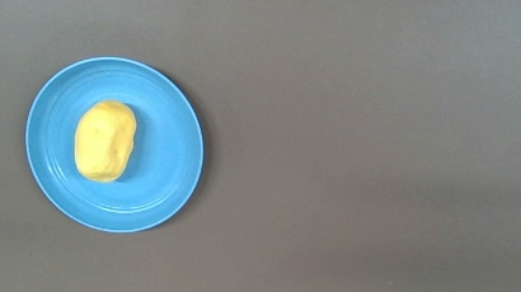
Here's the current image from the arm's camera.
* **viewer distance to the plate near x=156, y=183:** 578 millimetres
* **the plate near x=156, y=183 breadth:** 201 millimetres
